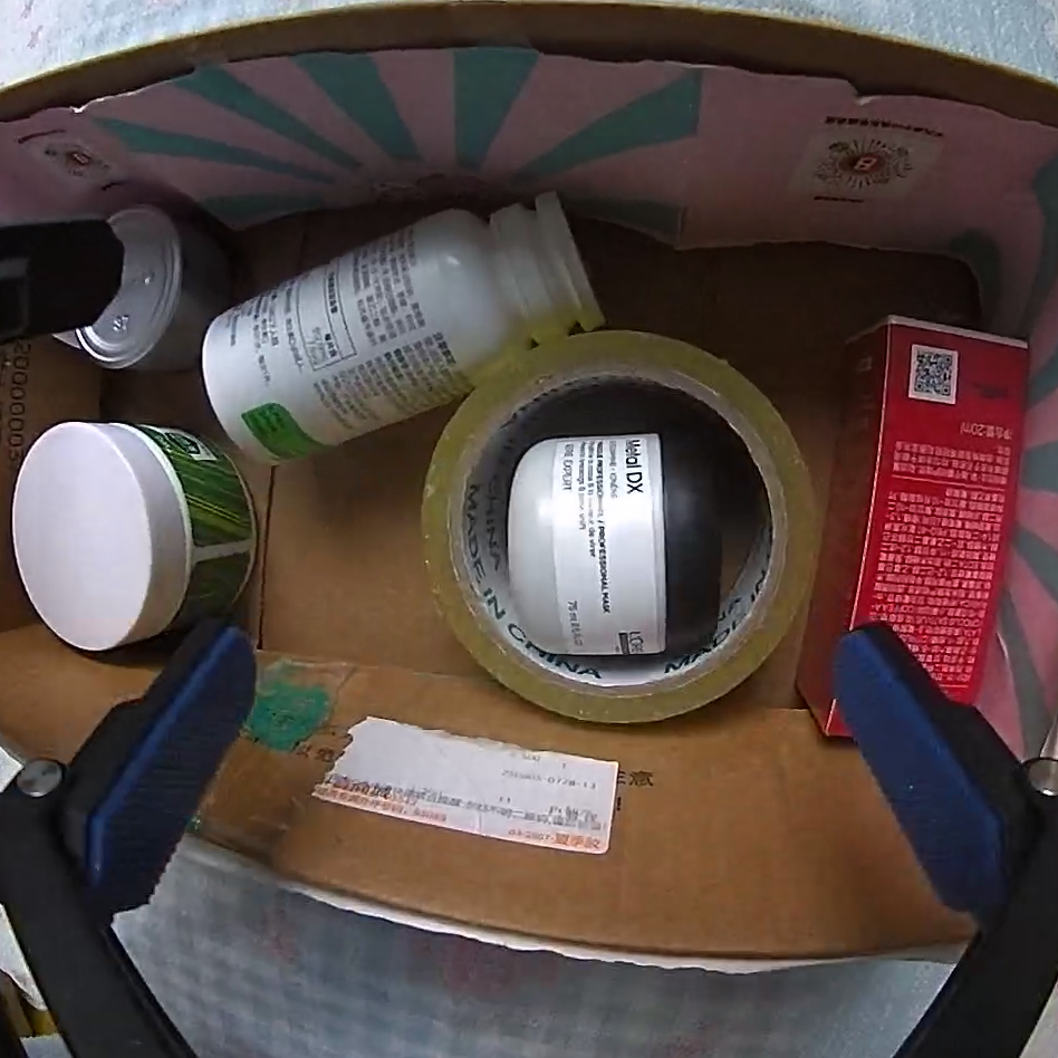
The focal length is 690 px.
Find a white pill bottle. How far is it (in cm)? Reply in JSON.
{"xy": [384, 343], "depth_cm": 16.2}
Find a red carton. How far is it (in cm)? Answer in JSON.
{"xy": [931, 532], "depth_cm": 14.3}
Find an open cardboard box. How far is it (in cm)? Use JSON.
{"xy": [574, 867], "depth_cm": 11.7}
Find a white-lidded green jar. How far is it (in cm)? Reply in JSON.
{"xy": [116, 532], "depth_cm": 16.3}
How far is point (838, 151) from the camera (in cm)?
12.6
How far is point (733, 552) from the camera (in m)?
0.158
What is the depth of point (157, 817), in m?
0.071
